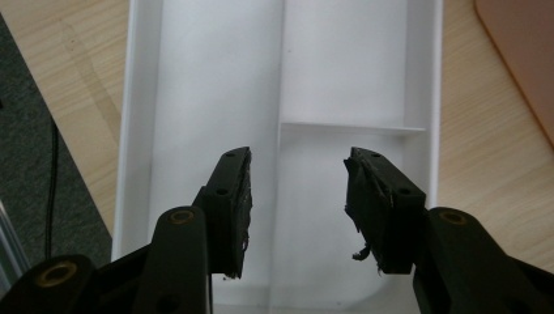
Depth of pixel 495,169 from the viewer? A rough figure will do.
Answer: 170 mm
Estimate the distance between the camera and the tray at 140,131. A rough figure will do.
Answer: 157 mm
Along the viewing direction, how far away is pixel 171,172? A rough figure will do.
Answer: 168 mm
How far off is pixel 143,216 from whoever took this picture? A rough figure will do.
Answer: 160 mm
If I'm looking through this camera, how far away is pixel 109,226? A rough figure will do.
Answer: 167 mm
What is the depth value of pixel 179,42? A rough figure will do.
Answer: 170 mm
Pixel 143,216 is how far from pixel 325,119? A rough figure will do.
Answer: 120 mm
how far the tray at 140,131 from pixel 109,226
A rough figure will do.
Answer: 62 mm
